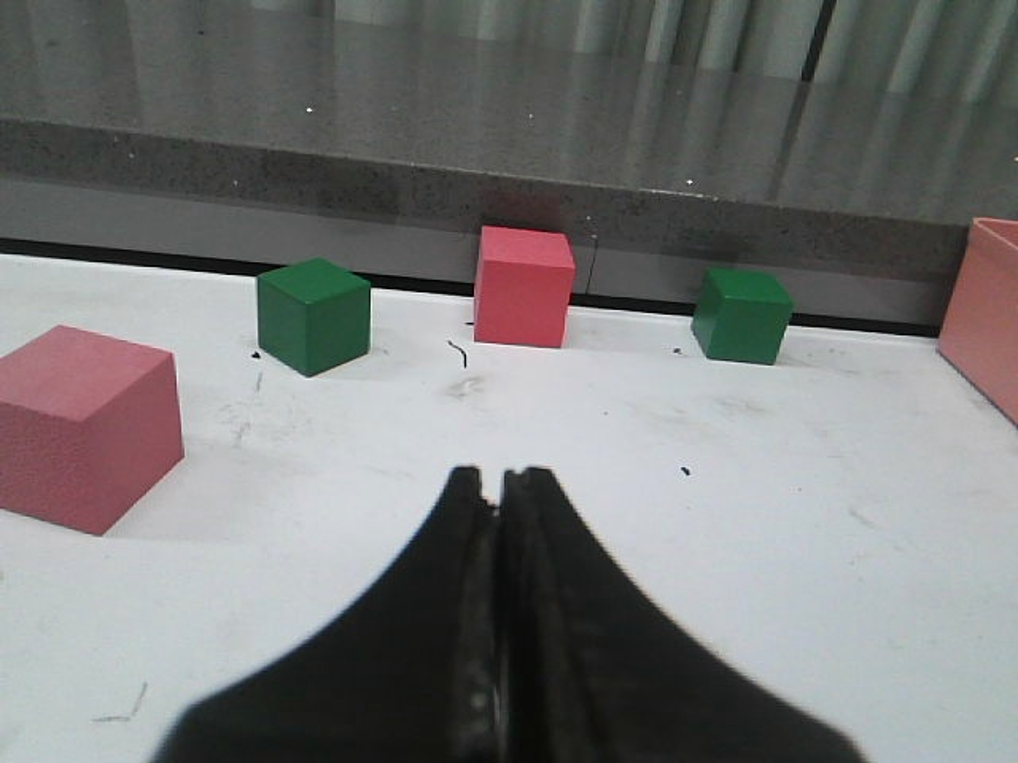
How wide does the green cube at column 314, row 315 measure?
Roughly 2.5 inches
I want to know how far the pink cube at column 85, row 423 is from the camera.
Roughly 12.0 inches
